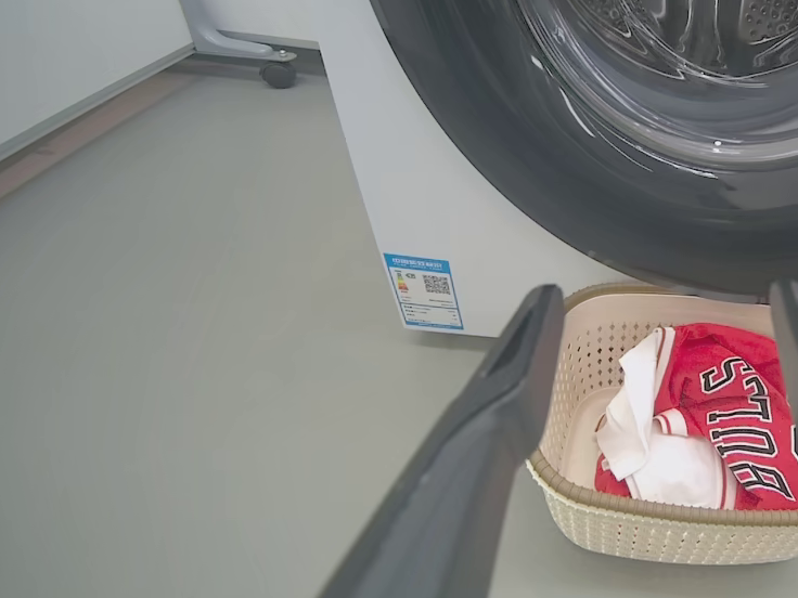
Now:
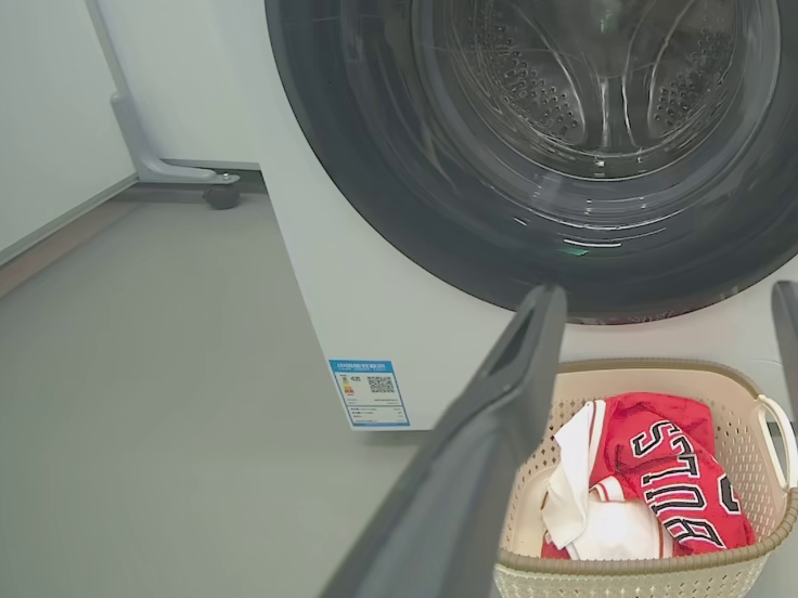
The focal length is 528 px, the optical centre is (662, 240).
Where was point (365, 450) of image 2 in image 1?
[417, 350]
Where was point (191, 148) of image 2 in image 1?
[248, 22]
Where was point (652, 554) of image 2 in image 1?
[713, 498]
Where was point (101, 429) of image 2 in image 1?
[154, 303]
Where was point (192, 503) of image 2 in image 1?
[244, 386]
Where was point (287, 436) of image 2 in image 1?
[340, 327]
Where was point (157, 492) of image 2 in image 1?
[209, 372]
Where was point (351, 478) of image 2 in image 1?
[403, 377]
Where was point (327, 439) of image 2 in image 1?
[380, 335]
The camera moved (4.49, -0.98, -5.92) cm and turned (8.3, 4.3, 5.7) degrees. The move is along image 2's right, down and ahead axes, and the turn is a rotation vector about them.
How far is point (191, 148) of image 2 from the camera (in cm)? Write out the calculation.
Match in image 1: (248, 22)
Lens distortion: too large to triangulate
Estimated depth ≈ 100.8 cm
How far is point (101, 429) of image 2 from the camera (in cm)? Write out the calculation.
Match in image 1: (154, 303)
Lens distortion: too large to triangulate
Estimated depth ≈ 51.2 cm
